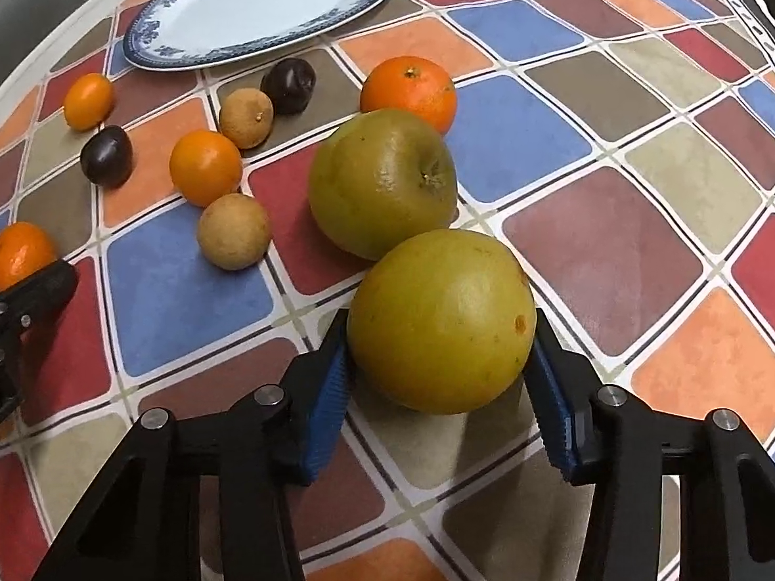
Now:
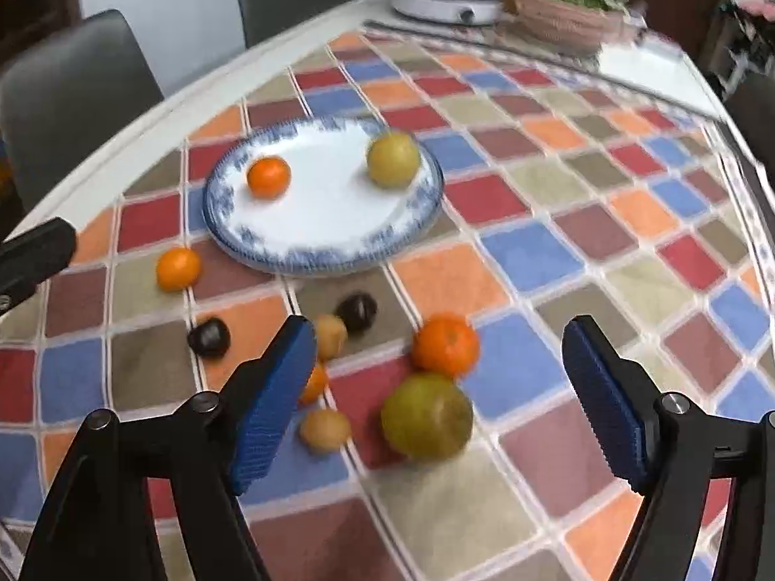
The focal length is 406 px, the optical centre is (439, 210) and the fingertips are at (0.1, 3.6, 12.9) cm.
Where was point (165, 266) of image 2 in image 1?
[72, 98]
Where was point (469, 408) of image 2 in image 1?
[446, 152]
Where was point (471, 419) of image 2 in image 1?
[452, 177]
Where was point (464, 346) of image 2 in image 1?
[431, 84]
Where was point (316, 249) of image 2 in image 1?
[244, 43]
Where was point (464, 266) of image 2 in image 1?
[429, 36]
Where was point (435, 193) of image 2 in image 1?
out of view
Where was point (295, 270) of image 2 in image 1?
[214, 60]
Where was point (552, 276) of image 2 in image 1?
[543, 45]
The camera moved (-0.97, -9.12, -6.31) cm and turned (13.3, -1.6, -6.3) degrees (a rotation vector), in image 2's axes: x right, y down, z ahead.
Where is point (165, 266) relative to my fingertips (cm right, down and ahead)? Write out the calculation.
Match in image 1: (72, 98)
Lens distortion: too large to triangulate
Depth by eye ≈ 24.2 cm
Right of the camera ≈ -19.8 cm
Down from the camera ≈ 4.0 cm
From the fingertips = (right, down, depth) - fingertips = (-19.8, 4.0, 24.2) - (0.1, 3.6, 12.9) = (-19.9, 0.4, 11.3) cm
Between the fingers? no
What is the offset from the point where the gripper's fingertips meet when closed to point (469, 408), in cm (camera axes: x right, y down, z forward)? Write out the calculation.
Match in image 1: (446, 152)
Lens distortion: too large to triangulate
Depth by eye ≈ 19.2 cm
Right of the camera ≈ 1.6 cm
Down from the camera ≈ 10.2 cm
From the fingertips = (right, down, depth) - fingertips = (1.6, 10.2, 19.2) - (0.1, 3.6, 12.9) = (1.5, 6.6, 6.3) cm
Between the fingers? no
